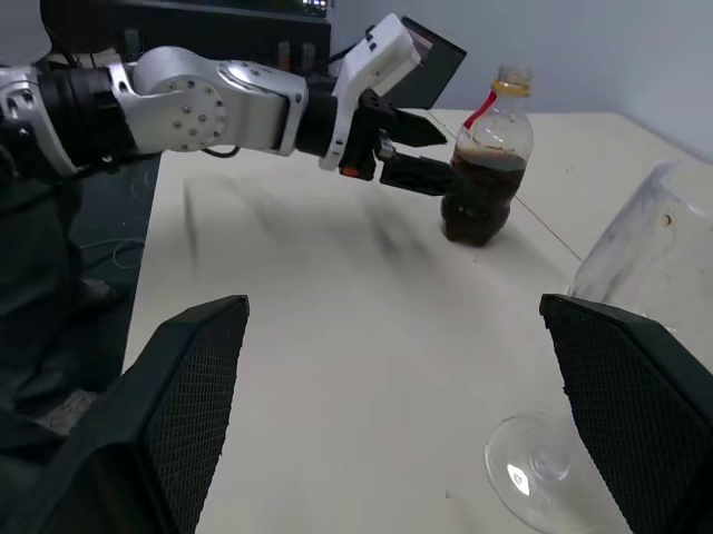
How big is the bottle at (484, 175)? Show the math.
Real size: about 15.3 cm
Edge pixels: (464, 242), (518, 66)
Size in pixels = sqrt((518 - 464)^2 + (242 - 66)^2) = 184 px
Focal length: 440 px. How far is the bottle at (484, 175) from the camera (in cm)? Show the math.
Distance from the camera = focal length * real size / size in pixels = 440 * 15.3 / 184 = 36.6 cm
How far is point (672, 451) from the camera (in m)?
0.063
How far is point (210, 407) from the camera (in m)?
0.078
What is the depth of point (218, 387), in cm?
8.3
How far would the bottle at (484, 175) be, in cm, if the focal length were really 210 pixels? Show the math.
Distance from the camera = focal length * real size / size in pixels = 210 * 15.3 / 184 = 17.5 cm
